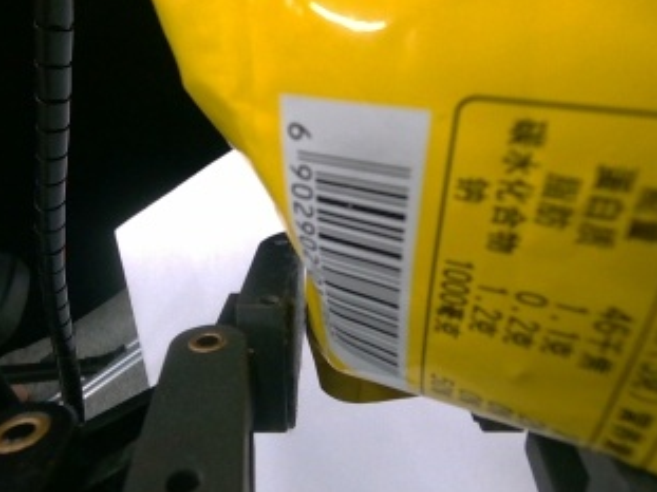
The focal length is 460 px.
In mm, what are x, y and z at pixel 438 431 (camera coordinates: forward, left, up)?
(198, -47, -80)

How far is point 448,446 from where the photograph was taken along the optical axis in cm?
19.2

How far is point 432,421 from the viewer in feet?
0.661

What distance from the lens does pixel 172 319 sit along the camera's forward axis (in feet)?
1.024

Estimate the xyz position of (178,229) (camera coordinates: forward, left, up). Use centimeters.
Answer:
(37.6, 12.2, 1.4)

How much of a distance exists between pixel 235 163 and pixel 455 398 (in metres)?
0.365

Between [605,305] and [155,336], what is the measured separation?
305mm

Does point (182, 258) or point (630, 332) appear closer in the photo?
point (630, 332)

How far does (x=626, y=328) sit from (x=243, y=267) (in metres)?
0.279

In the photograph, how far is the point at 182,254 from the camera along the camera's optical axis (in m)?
0.352

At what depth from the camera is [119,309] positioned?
4.295ft

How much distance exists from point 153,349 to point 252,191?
0.461 feet

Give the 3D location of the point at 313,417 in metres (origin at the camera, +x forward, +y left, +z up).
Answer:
(0.226, 0.007, -0.084)

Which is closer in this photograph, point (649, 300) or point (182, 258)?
point (649, 300)

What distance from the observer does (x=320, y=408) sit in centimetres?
22.7

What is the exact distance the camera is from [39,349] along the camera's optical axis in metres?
1.328

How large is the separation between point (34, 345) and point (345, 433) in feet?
4.666

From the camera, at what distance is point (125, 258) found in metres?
0.382

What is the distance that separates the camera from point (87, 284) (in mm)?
1161

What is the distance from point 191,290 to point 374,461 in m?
0.181
